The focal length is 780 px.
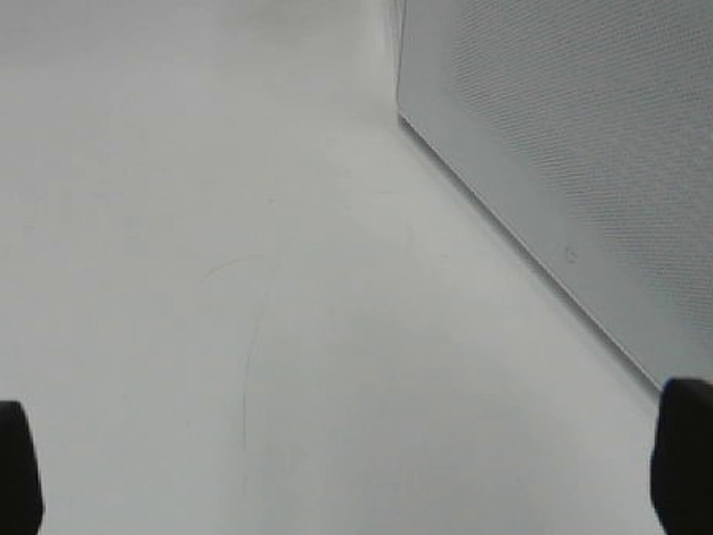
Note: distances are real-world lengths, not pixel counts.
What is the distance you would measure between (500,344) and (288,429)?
0.417ft

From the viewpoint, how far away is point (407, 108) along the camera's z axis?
0.550m

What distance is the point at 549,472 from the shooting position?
0.386 metres

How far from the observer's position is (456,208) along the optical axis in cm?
50.5

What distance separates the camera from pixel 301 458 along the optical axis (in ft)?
1.277

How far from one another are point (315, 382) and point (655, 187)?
195 mm

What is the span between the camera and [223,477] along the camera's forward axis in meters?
0.382

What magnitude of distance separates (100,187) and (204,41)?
6.87 inches

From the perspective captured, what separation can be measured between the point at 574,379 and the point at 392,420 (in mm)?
101

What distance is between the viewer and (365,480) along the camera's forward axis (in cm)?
38.2

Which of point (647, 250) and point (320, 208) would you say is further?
point (320, 208)

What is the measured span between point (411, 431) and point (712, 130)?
0.198 meters

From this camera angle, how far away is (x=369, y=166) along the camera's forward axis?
53.0 centimetres

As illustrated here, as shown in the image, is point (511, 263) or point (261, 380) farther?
point (511, 263)

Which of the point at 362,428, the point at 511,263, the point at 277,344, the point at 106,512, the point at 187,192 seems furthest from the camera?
the point at 187,192

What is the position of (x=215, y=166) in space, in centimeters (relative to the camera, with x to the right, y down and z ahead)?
(-9.6, -6.8, 53.0)

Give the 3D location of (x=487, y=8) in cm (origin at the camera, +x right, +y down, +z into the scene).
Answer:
(7.1, -14.1, 42.8)

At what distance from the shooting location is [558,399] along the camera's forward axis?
0.413 metres

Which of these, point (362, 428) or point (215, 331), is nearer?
point (362, 428)

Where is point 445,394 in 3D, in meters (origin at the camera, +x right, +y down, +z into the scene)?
(0.047, 0.067, 0.414)

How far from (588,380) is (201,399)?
0.678 ft

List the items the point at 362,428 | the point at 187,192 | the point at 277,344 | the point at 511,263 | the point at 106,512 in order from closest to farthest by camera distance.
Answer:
1. the point at 106,512
2. the point at 362,428
3. the point at 277,344
4. the point at 511,263
5. the point at 187,192

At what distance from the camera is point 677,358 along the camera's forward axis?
38.8 cm
